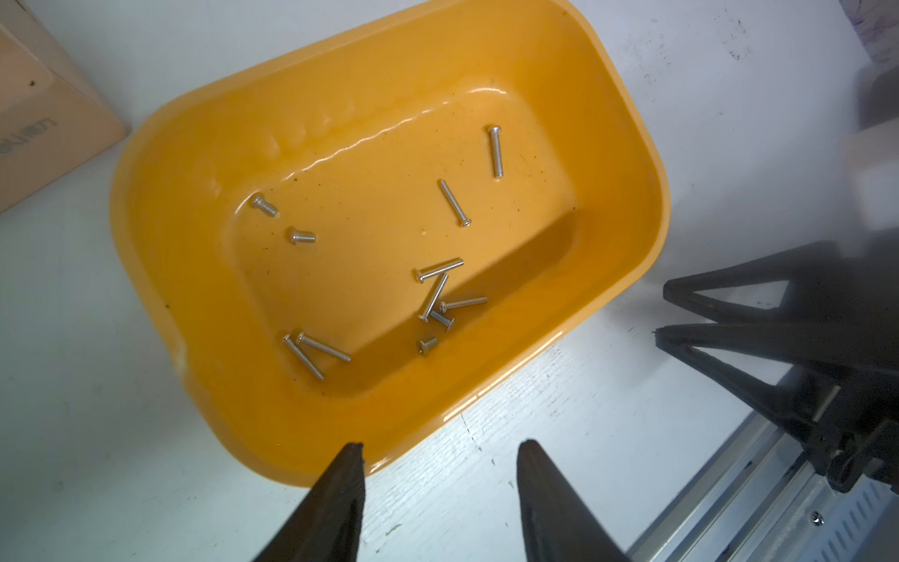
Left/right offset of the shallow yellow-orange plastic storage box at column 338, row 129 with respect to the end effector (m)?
left by 0.064m
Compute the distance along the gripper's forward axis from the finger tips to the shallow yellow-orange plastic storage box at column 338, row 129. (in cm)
14.6cm
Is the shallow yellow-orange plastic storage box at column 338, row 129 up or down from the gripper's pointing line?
up
